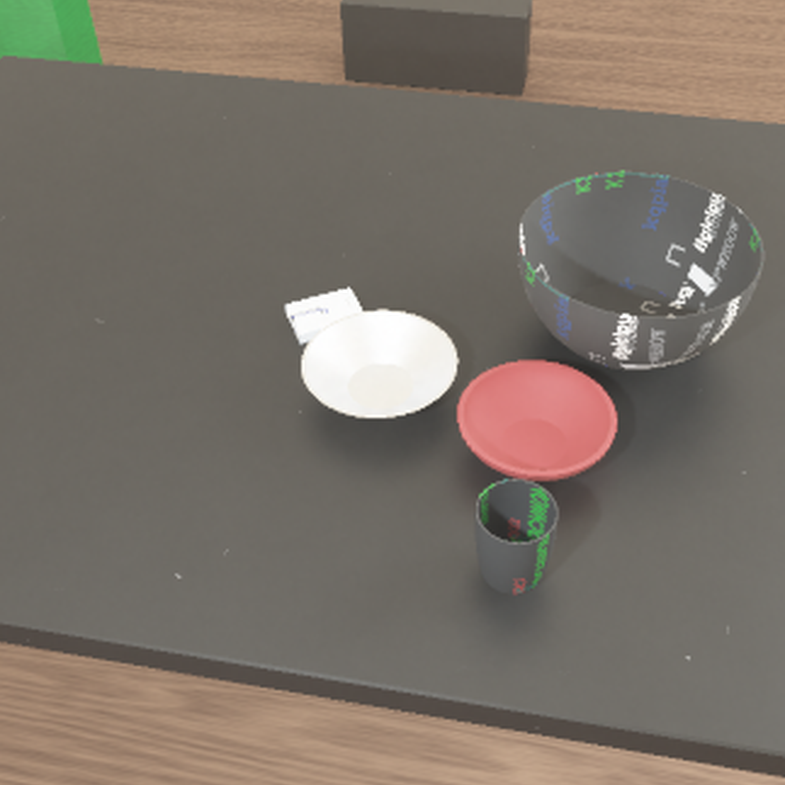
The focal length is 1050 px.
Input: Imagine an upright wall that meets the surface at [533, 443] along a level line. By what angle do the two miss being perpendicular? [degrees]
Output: 0°
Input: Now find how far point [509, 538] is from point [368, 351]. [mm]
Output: 220 millimetres
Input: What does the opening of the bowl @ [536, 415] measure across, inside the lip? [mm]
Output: 112 millimetres
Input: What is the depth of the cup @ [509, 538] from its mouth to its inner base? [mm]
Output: 60 millimetres
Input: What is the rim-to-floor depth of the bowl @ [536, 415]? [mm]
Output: 31 millimetres
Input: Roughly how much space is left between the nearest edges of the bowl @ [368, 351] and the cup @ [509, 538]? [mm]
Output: 114 millimetres
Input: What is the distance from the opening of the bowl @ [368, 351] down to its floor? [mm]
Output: 28 millimetres
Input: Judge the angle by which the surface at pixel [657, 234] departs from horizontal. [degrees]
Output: 64°
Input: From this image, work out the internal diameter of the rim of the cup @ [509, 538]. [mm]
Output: 52 millimetres
